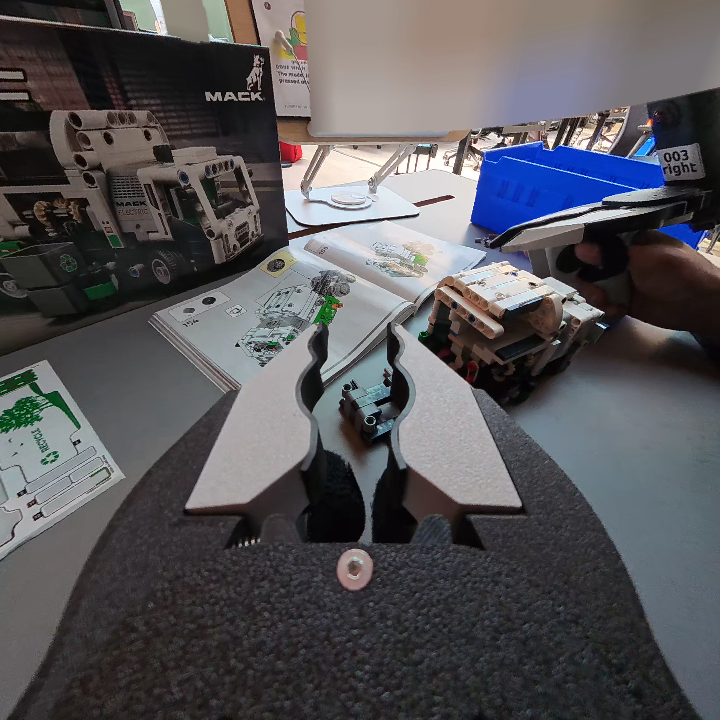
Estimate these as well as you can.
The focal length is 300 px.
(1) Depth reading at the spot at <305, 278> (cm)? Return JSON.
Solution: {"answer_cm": 32.5}
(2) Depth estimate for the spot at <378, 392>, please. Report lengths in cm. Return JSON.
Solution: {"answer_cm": 21.3}
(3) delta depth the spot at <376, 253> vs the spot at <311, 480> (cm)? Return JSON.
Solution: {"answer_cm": 30.7}
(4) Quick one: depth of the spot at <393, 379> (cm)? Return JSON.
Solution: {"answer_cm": 10.9}
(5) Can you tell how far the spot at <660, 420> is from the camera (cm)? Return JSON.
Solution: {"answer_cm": 24.0}
